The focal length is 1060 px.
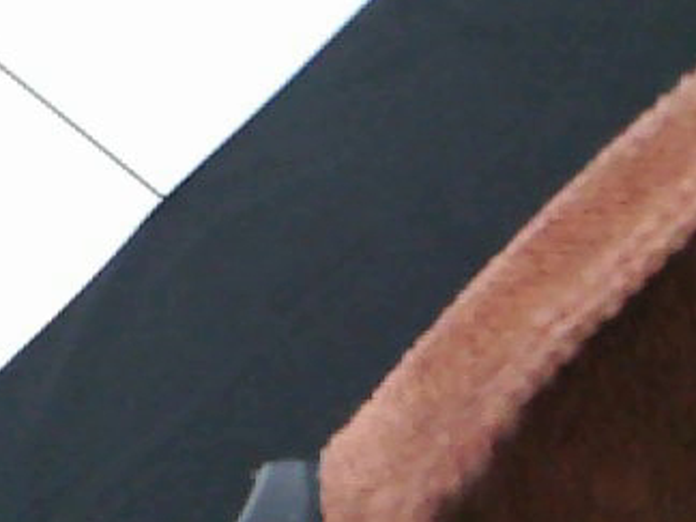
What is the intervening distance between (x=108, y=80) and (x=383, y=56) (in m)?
0.267

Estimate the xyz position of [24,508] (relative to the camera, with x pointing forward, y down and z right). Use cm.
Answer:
(97.5, 22.8, -29.8)

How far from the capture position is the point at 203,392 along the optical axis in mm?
915

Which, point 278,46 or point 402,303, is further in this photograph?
point 278,46

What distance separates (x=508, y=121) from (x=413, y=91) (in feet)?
0.408

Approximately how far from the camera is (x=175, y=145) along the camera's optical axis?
1.087 m

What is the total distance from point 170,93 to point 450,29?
287 mm

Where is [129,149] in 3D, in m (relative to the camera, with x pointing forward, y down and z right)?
(1.066, -0.113, -0.220)

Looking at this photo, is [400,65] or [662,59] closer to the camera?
[662,59]

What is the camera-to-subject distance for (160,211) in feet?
3.638

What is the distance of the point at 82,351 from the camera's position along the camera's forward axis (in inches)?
41.61

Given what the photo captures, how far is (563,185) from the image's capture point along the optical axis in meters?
0.793

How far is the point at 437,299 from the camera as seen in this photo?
0.809 meters

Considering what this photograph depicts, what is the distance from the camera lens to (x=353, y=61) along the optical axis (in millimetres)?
1040

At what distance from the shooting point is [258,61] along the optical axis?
1.084 meters

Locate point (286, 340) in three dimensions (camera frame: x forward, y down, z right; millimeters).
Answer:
(886, 67, -51)

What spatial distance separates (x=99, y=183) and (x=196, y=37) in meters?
0.173

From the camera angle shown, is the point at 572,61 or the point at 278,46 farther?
the point at 278,46

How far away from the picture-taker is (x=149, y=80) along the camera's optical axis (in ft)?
3.418

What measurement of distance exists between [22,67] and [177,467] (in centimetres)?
39.5

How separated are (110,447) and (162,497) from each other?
99 mm
